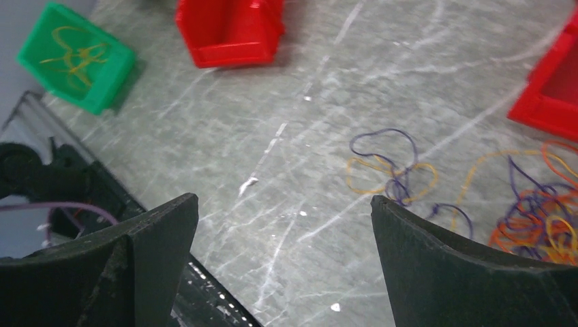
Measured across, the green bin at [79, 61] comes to 4.9 inches.
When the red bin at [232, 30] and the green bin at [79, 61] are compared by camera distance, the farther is the green bin.
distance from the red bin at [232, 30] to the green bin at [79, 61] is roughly 12.2 inches
